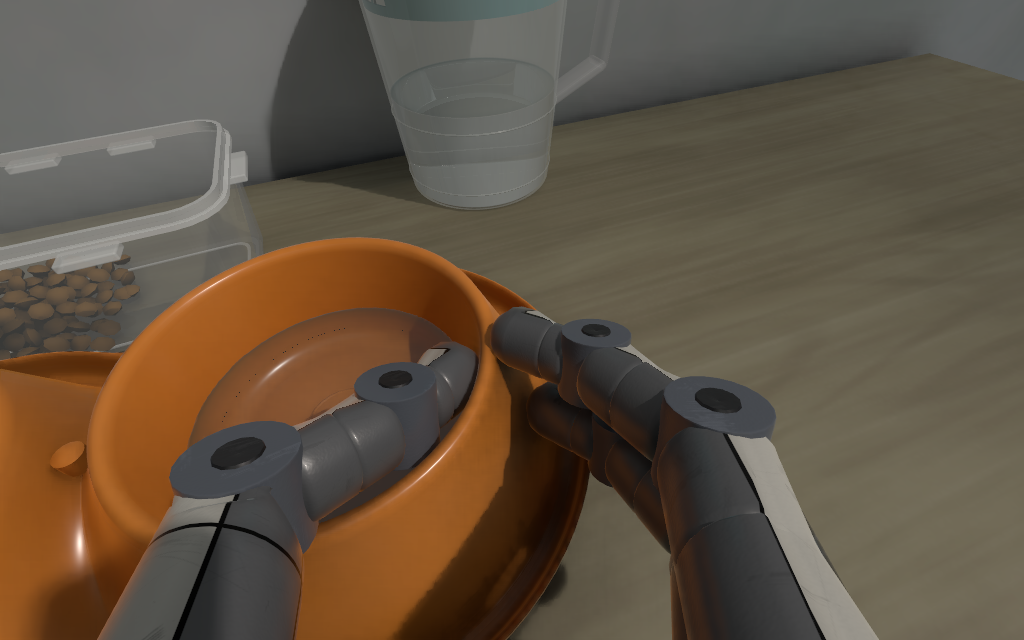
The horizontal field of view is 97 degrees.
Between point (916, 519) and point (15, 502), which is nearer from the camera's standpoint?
point (15, 502)

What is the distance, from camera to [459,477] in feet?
0.34

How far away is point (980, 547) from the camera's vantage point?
0.14 metres

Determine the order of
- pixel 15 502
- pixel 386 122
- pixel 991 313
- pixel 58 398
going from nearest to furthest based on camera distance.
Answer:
pixel 15 502, pixel 58 398, pixel 991 313, pixel 386 122

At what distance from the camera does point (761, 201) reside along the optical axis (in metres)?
0.28

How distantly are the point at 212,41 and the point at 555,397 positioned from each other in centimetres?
30.2

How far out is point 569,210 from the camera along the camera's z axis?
27.9 cm

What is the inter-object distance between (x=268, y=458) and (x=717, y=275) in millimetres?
219

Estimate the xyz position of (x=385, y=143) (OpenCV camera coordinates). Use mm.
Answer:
(-96, -134, 343)

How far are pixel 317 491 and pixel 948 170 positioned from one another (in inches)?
16.01

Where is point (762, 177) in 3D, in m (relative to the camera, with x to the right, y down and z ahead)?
(0.165, -0.094, 0.298)

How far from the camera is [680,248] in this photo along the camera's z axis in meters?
0.25

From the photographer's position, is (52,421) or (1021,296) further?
(1021,296)

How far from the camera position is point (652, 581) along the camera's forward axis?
13.8 centimetres

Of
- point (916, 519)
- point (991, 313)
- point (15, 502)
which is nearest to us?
point (15, 502)

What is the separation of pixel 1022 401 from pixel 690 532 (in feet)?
0.70

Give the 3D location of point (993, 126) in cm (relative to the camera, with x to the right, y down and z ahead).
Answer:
(35.8, -14.4, 33.7)

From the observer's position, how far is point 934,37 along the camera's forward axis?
46.1 cm

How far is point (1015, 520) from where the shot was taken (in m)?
0.15

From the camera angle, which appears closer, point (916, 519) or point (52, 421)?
point (52, 421)

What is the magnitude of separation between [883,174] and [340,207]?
0.35 m

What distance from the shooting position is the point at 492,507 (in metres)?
0.11

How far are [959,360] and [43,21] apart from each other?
18.58 inches
